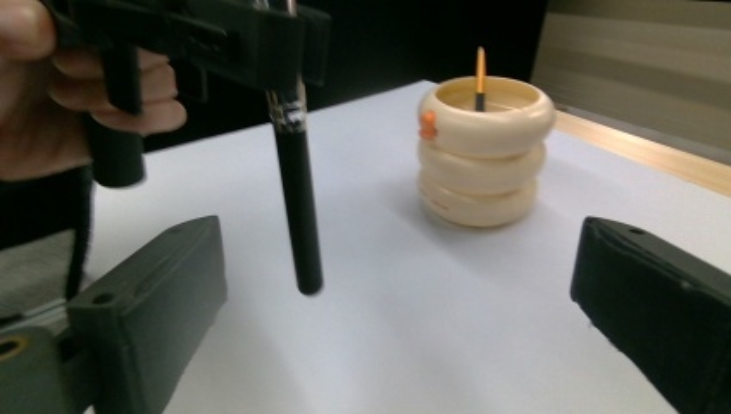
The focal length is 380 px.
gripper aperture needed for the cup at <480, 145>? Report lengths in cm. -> around 9.7 centimeters
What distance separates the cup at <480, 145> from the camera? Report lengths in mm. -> around 261 millimeters
